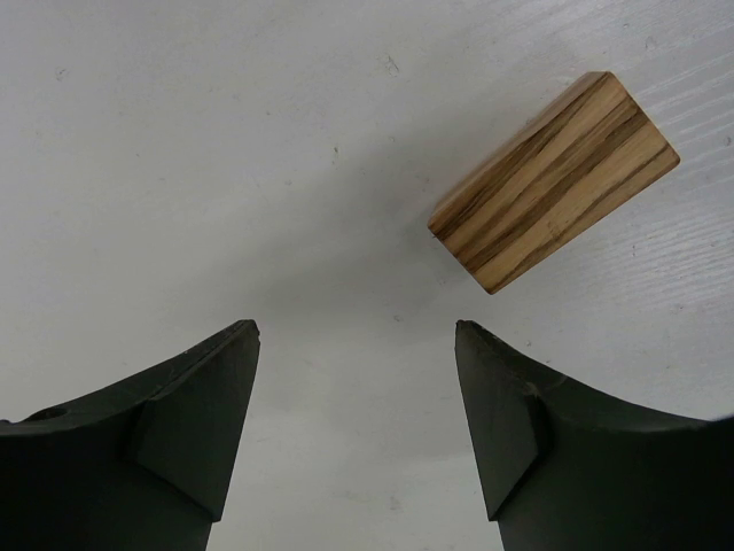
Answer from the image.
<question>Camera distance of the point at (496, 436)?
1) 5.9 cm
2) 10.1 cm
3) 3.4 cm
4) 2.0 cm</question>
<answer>2</answer>
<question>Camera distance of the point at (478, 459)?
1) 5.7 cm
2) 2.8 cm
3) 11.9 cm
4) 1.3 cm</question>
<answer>3</answer>
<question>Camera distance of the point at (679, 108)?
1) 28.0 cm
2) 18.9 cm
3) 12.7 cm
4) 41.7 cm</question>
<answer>3</answer>
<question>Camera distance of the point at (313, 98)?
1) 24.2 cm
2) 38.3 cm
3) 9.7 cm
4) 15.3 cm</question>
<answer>4</answer>
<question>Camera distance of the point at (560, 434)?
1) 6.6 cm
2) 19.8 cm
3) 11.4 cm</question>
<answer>1</answer>
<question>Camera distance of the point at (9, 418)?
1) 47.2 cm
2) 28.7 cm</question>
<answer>2</answer>
